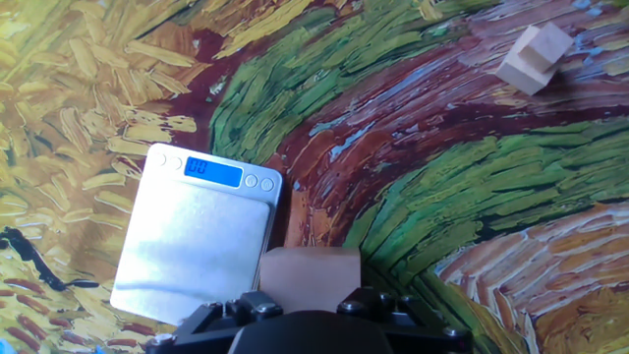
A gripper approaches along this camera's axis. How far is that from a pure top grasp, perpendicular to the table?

roughly 9 deg

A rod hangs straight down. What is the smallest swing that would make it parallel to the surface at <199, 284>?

roughly 88 deg

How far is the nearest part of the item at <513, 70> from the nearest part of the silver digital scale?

roughly 164 millimetres

